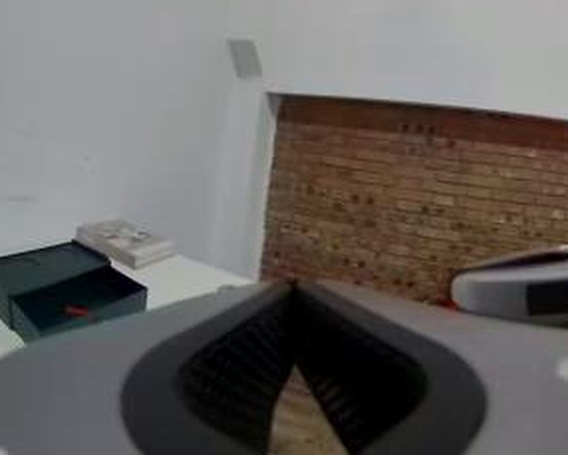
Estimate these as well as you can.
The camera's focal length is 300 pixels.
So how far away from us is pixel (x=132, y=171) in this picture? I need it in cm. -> 97.2 cm.
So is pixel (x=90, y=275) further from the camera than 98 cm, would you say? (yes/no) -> No
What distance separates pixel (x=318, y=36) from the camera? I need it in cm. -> It's about 127.0 cm away.
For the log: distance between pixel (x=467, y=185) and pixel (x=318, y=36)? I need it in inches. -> 42.2 in or so.
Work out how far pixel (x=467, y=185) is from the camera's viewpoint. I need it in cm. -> Pixel (x=467, y=185) sits about 137.2 cm away.
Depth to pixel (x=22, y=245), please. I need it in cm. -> Roughly 66.9 cm from the viewpoint.
